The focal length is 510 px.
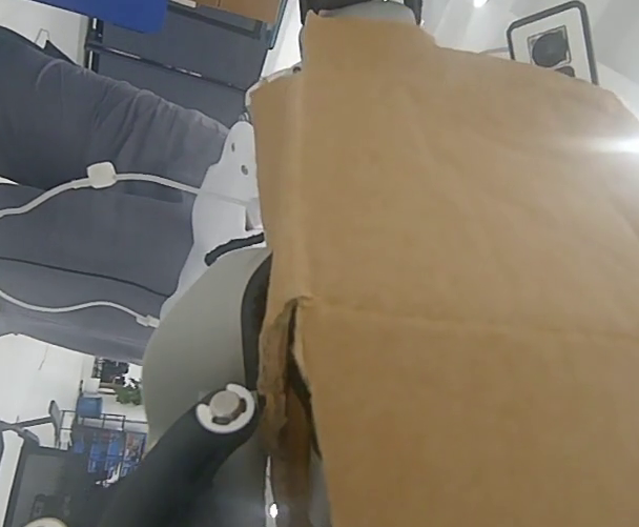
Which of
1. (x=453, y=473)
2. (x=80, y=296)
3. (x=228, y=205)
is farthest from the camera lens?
(x=80, y=296)

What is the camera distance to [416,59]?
14.0 centimetres

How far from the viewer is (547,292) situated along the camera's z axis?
3.39 inches

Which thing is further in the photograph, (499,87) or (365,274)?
(499,87)

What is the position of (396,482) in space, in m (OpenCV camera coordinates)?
(0.010, 0.028, 0.063)

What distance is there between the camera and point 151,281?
2.311ft

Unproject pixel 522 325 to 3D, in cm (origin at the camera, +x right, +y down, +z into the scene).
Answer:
(3.2, 1.0, 8.1)

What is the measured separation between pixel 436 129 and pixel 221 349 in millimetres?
69

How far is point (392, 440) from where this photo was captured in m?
0.066

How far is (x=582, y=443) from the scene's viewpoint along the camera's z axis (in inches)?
2.74

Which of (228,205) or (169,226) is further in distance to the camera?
(169,226)

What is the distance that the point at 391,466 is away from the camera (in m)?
0.064

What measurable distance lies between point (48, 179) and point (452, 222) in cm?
82.5

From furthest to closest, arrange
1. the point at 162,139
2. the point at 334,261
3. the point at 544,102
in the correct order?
1. the point at 162,139
2. the point at 544,102
3. the point at 334,261

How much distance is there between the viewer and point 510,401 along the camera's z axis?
0.235 feet

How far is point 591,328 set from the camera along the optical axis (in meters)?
0.082

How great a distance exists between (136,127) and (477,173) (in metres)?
0.779

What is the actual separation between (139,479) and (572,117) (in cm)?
12.7

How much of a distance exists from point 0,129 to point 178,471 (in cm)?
84.0

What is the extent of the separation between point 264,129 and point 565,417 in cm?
8.8

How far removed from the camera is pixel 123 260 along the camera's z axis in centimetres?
69.5

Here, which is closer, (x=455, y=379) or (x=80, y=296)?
(x=455, y=379)

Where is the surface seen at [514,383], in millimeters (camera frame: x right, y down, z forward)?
(28, 17, 74)
